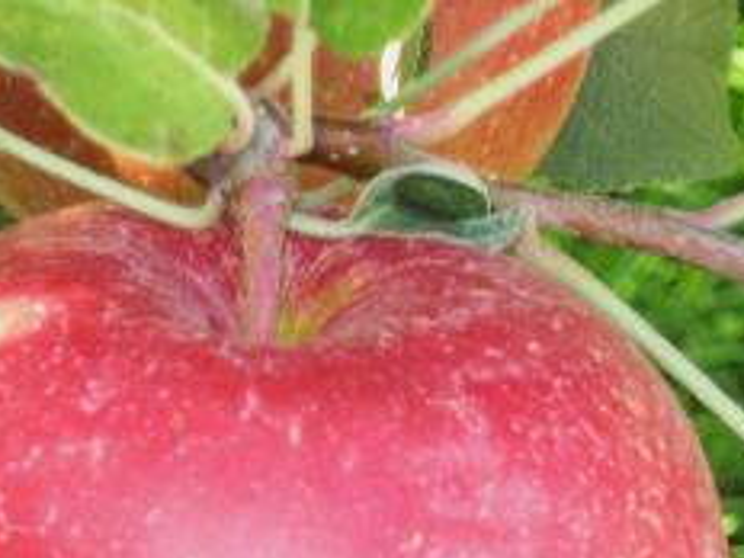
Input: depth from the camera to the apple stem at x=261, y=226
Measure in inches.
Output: About 12.1 in from the camera.
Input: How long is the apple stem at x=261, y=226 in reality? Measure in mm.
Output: Looks like 19 mm.
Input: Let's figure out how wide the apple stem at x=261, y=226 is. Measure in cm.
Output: Maybe 0.5 cm.
